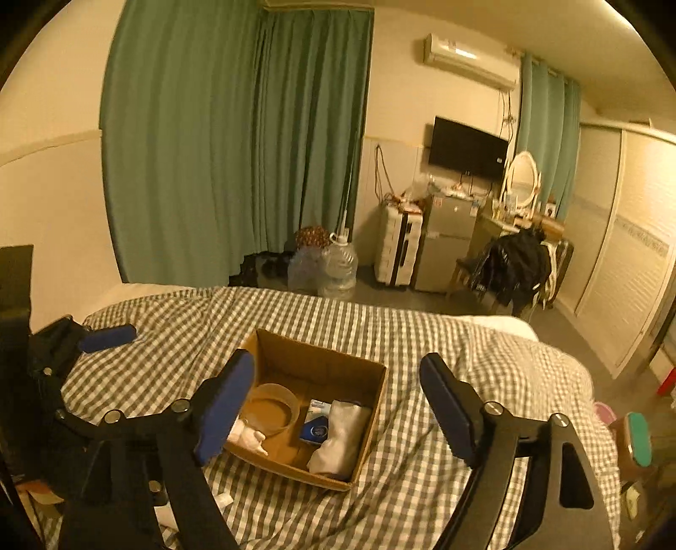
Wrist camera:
Tell me which of the spot at pixel (x=211, y=243) and the spot at pixel (x=543, y=311) is more distant from the lens.
(A) the spot at pixel (x=211, y=243)
(B) the spot at pixel (x=543, y=311)
Answer: (B) the spot at pixel (x=543, y=311)
What's the difference between how far the spot at pixel (x=384, y=168) is and how far the spot at pixel (x=363, y=388) is from the camera?
(A) 7.4 ft
(B) 2.6 ft
(C) 3.7 ft
(D) 5.2 ft
Answer: (D) 5.2 ft
what is distance between the spot at pixel (x=342, y=321) and the spot at pixel (x=543, y=311)
(A) 17.1 ft
(B) 7.9 ft
Answer: (B) 7.9 ft
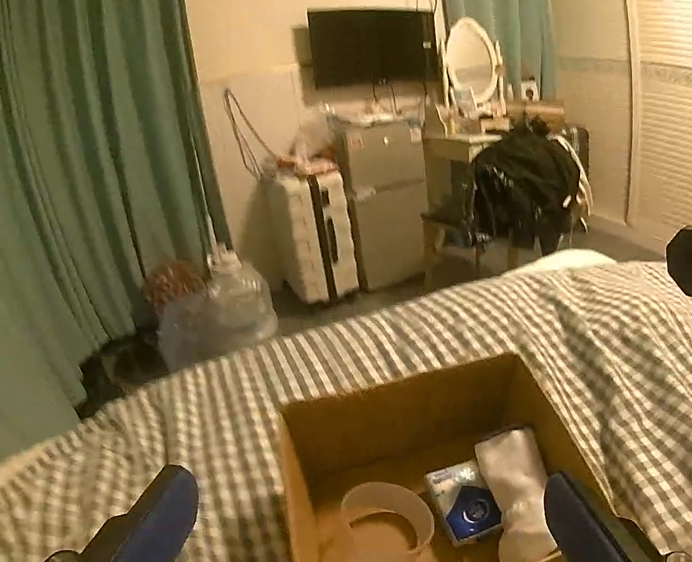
Tell me which of the spot at pixel (x=114, y=235) and the spot at pixel (x=485, y=310) is more distant from the lens.
(A) the spot at pixel (x=485, y=310)
(B) the spot at pixel (x=114, y=235)
Answer: (B) the spot at pixel (x=114, y=235)
What's the difference between how far the spot at pixel (x=129, y=36) is and how far the spot at pixel (x=233, y=432) is from the camera?
(A) 2.1 ft
(B) 4.2 ft
Answer: (B) 4.2 ft
what is distance between the spot at pixel (x=485, y=310) and the spot at pixel (x=41, y=266)
(A) 3.7 ft
(B) 11.0 ft
(C) 6.4 ft
(D) 19.0 ft
Answer: (C) 6.4 ft
